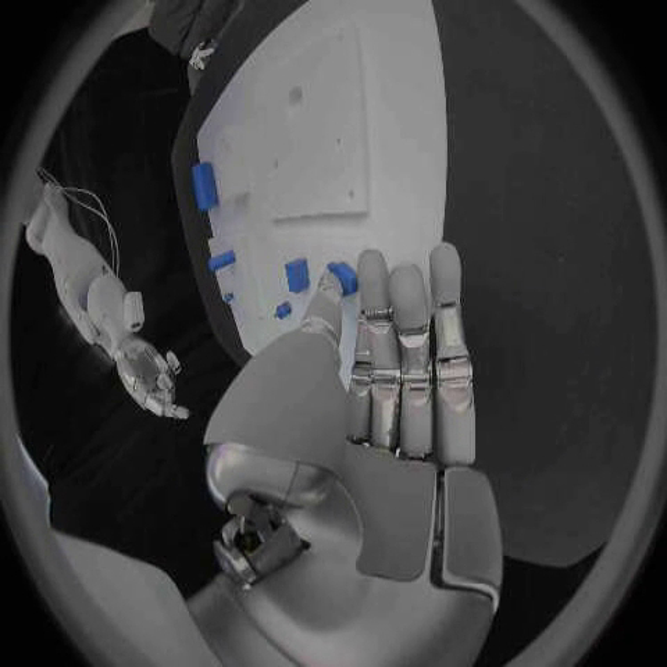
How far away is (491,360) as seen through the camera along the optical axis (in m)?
0.105

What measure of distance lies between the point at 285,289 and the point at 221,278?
0.200m

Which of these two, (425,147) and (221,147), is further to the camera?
(221,147)

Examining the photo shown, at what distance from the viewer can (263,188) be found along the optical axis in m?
0.167

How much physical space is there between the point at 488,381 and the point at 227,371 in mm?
915

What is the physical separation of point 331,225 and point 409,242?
6.3 cm

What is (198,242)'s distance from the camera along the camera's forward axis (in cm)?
42.5

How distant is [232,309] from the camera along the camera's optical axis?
14.50 inches

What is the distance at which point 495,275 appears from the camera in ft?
0.278

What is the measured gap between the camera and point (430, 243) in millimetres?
103

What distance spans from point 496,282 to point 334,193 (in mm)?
118

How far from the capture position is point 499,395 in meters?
0.107

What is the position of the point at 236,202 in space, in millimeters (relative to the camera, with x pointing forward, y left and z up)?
(207, 134, 142)

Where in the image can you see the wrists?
(286,474)

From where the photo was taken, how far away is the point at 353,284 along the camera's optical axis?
0.130 metres

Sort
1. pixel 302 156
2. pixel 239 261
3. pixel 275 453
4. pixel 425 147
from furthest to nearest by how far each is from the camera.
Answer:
1. pixel 239 261
2. pixel 302 156
3. pixel 425 147
4. pixel 275 453

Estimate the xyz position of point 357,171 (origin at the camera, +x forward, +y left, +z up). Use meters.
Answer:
(0.103, -0.014, 0.084)

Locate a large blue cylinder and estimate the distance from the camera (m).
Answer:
[206,185], 0.211 m

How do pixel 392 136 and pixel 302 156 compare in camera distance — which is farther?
pixel 302 156
